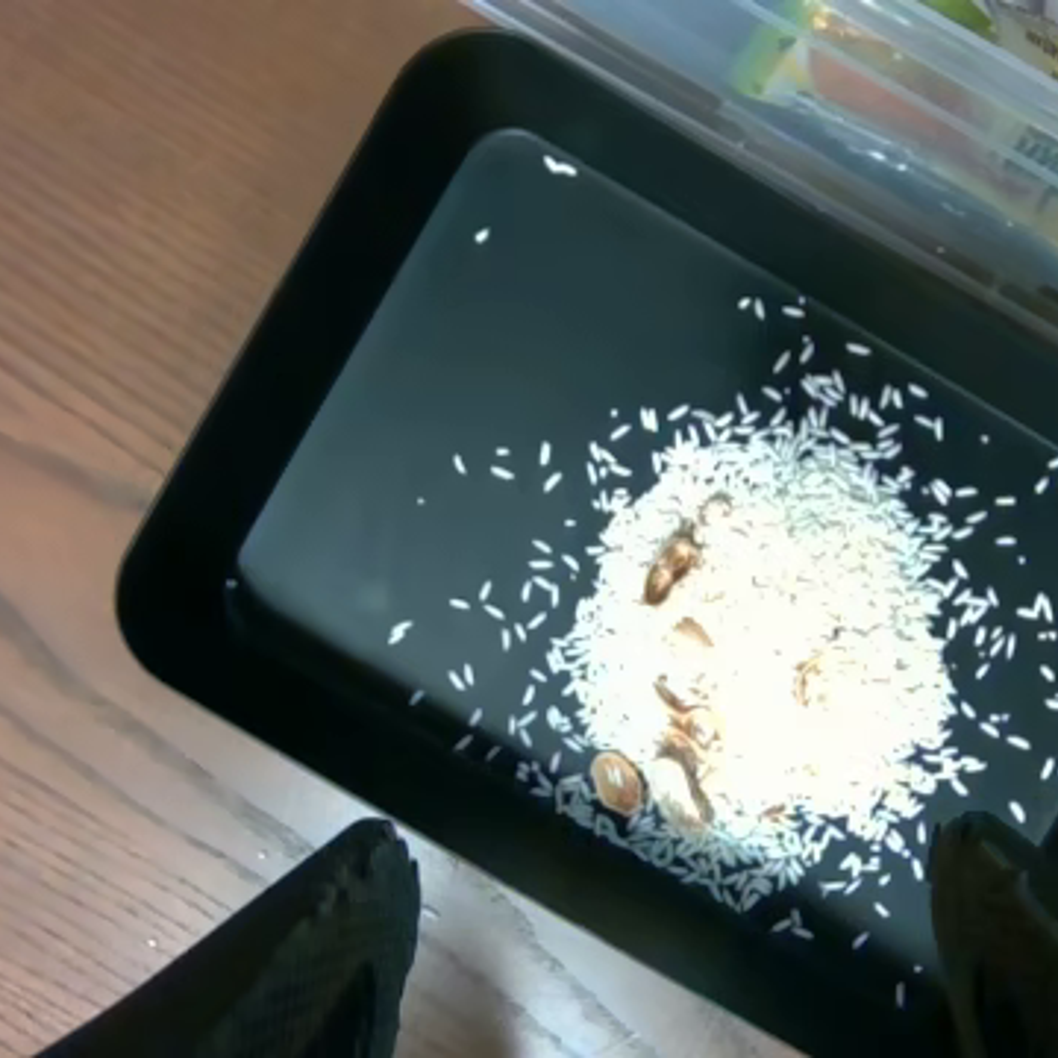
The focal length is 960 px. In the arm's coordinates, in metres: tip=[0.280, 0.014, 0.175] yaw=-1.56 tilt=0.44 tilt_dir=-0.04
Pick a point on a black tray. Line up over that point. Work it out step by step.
Black tray: at (298, 483)
Spot straight below the gripper: (643, 637)
Gap right in the picture ≈ -0.101 m
Gap up in the picture ≈ 0.043 m
Picture right, in the arm's axes = (cos(yaw), sin(yaw)) = (cos(-1.56), sin(-1.56)) = (0.011, -1.000)
Picture up, in the arm's axes = (-sin(yaw), cos(yaw)) = (1.000, 0.011)
Move = gap right × picture right + gap up × picture up = -0.101 × (0.011, -1.000) + 0.043 × (1.000, 0.011) = (0.042, 0.101) m
New position = tip + move = (0.280, 0.014) + (0.042, 0.101) = (0.322, 0.115) m
Length of the move = √(0.042² + 0.101²) = 0.109 m
Lined up before moving (within 0.02 m)? 0.109 ≥ 0.02, so no
